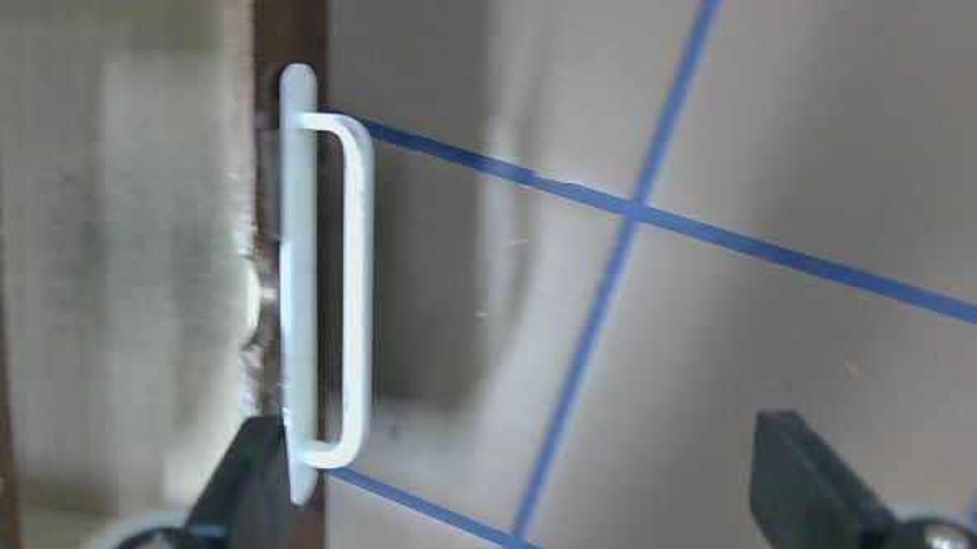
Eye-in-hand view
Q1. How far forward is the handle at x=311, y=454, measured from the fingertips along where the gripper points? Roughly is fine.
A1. Approximately 19 cm

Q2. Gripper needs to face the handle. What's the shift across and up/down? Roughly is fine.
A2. Left by 9 cm, down by 10 cm

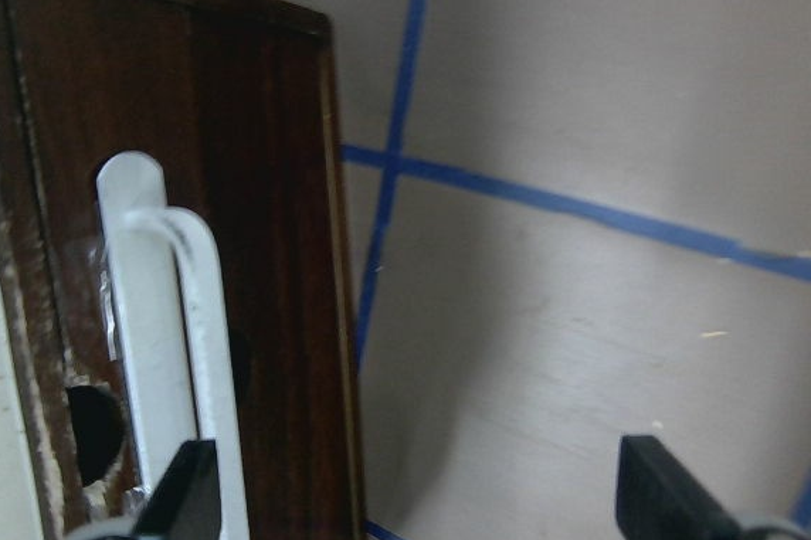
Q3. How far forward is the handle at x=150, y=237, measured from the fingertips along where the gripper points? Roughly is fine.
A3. Approximately 10 cm

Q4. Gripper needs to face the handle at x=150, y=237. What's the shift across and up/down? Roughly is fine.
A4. Left by 10 cm, up by 4 cm

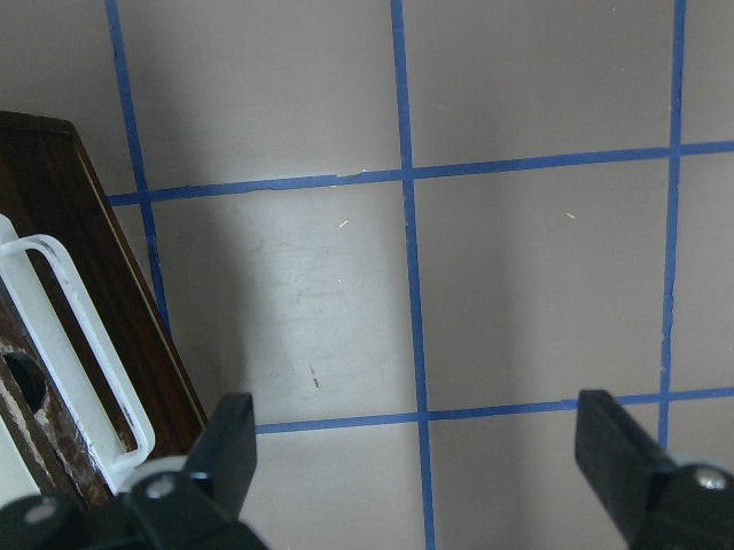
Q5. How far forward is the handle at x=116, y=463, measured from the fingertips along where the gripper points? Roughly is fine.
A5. Approximately 17 cm

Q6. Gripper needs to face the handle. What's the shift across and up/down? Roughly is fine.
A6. Left by 19 cm, down by 12 cm

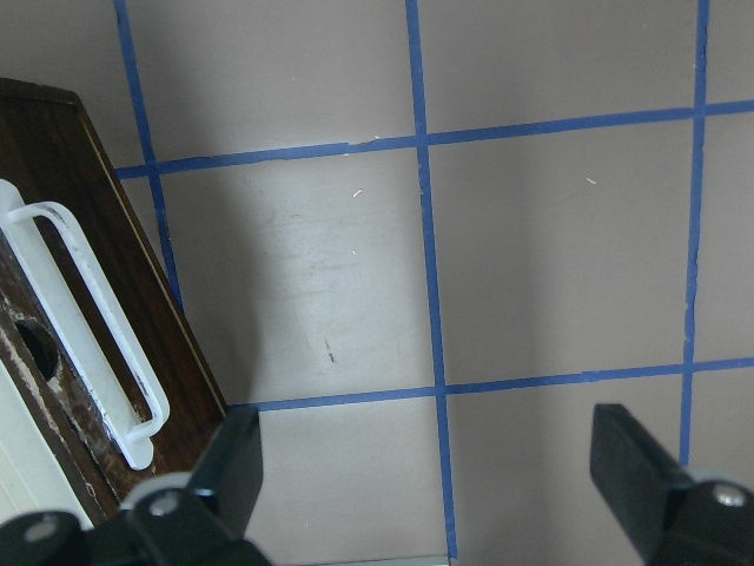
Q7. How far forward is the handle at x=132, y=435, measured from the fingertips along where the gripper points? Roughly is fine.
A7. Approximately 18 cm

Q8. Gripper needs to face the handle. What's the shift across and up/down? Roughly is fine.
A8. Left by 18 cm, down by 10 cm

